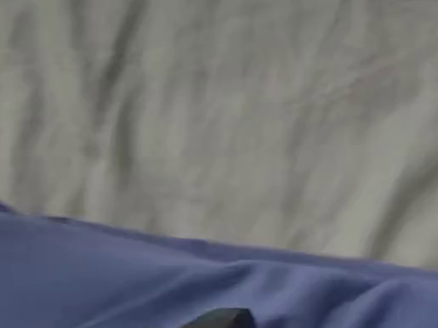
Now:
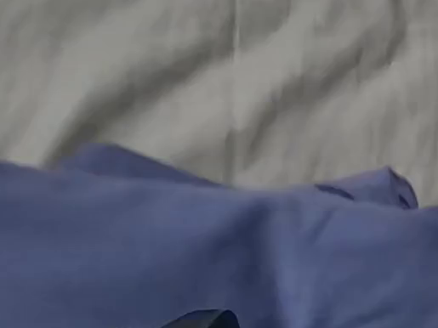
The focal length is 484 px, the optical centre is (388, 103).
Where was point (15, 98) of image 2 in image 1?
[337, 173]
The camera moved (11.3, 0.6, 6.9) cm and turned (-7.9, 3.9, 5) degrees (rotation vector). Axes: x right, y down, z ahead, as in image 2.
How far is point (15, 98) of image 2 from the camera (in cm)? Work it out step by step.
Same point in image 1: (337, 173)
Lens distortion: too large to triangulate
Depth by eye ≈ 15.9 cm
